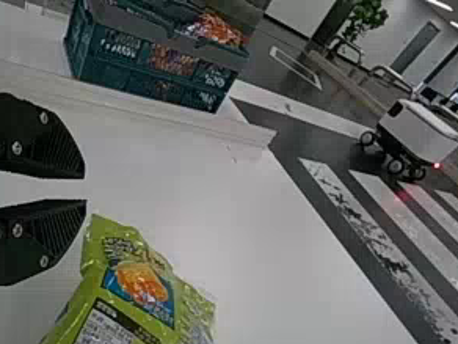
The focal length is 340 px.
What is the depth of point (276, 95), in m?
4.191
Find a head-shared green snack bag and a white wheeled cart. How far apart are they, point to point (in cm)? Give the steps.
Head-shared green snack bag: pixel (134, 329), depth ≈ 23.6 cm
White wheeled cart: pixel (416, 137), depth ≈ 375.5 cm
Difference across the image ≈ 261.4 cm
Depth difference = 375.5 - 23.6 = 351.9 cm
Total distance = √(difference across the image² + depth difference²) = √(261.4² + 351.9²) = 438.4 cm
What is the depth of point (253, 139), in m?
0.757
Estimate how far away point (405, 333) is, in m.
0.509
